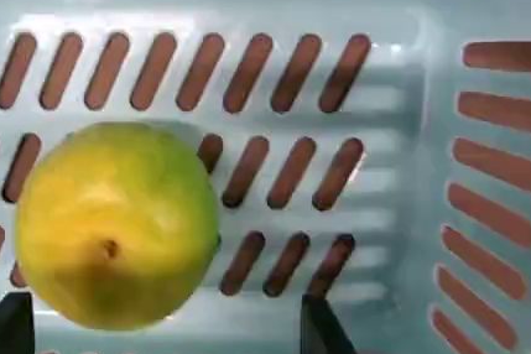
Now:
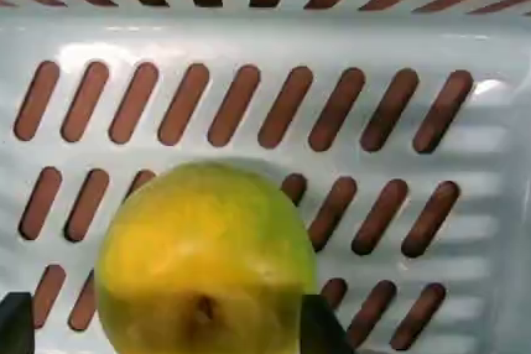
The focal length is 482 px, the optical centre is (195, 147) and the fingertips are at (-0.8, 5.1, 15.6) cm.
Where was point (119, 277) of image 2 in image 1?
[37, 229]
